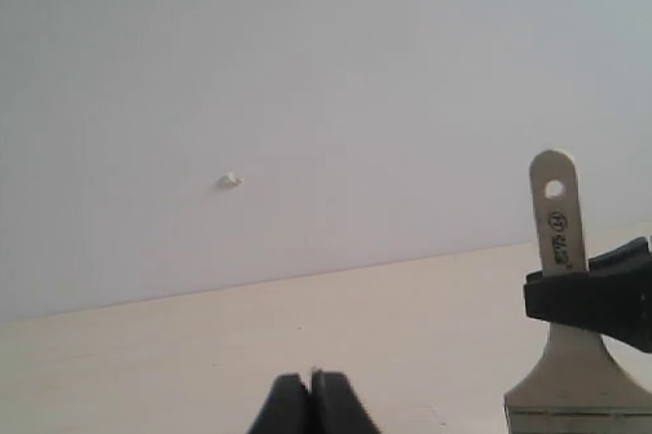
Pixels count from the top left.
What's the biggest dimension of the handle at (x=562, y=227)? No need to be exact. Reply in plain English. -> My estimate is 3 inches.
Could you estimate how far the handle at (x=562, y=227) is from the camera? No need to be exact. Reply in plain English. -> Roughly 13 inches.
